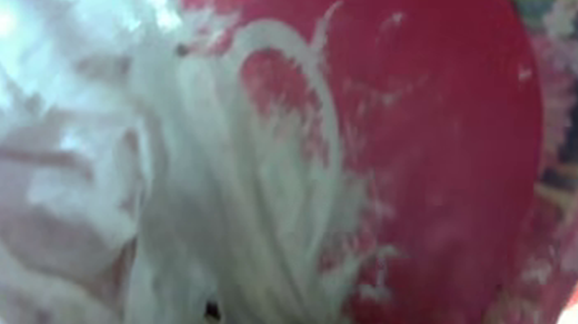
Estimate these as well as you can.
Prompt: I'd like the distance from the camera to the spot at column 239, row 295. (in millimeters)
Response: Somewhere near 101 millimeters.

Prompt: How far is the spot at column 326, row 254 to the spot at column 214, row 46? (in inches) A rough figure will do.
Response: roughly 2 inches

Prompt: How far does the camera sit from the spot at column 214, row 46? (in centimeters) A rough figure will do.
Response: Estimated at 11 centimeters.

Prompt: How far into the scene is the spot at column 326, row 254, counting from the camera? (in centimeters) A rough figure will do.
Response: 10 centimeters, roughly.

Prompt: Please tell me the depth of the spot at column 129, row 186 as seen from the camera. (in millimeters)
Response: Its depth is about 109 millimeters.

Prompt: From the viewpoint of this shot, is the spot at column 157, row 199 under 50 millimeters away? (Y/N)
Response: N

